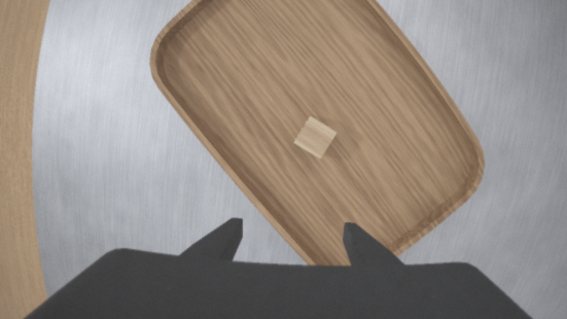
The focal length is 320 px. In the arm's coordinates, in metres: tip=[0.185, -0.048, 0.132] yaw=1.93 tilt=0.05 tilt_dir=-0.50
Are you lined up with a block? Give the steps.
Block: pixel (315, 137)
Where the gripper would land: (300, 176)
Gap right in the image: about 0.010 m
Gap up in the image: about 0.036 m
Image right, in the arm's axes = (cos(yaw), sin(yaw)) = (cos(1.93), sin(1.93)) = (-0.352, 0.936)
Image up, in the arm's axes = (-sin(yaw), cos(yaw)) = (-0.936, -0.352)
Move = gap right * image right + gap up * image up = 0.010 * (-0.352, 0.936) + 0.036 * (-0.936, -0.352) = (-0.037, -0.003) m
New position = tip + move = (0.185, -0.048) + (-0.037, -0.003) = (0.148, -0.051) m
Length of the move = sqrt((-0.037)^2 + (-0.003)^2) = 0.037 m
Lined up (within 0.02 m)? 0.037 >= 0.02, so no
